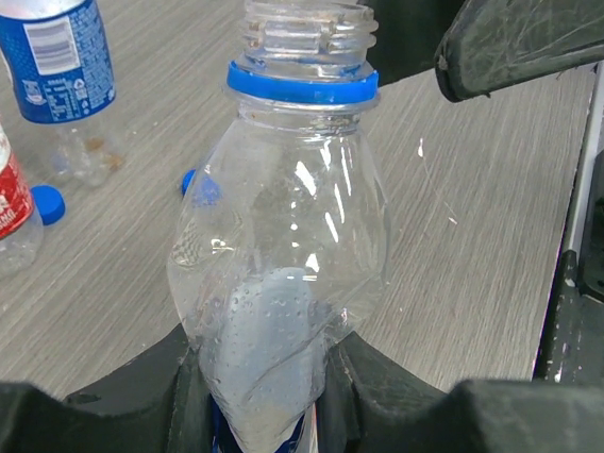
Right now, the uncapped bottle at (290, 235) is 64 mm from the gripper tips.
